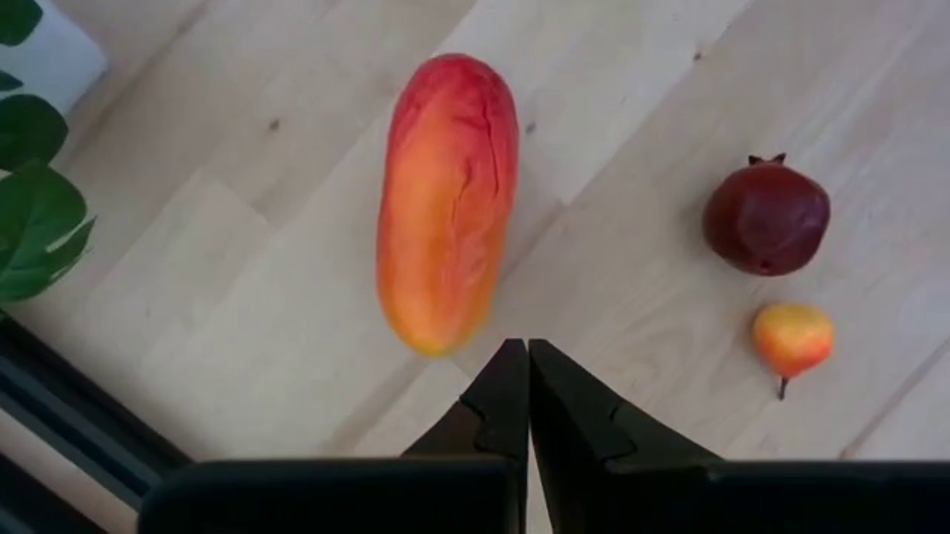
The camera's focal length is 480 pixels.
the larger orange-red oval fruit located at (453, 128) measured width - 5 centimeters
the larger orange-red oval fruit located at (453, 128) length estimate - 11 centimeters
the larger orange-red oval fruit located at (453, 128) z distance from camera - 17 centimeters
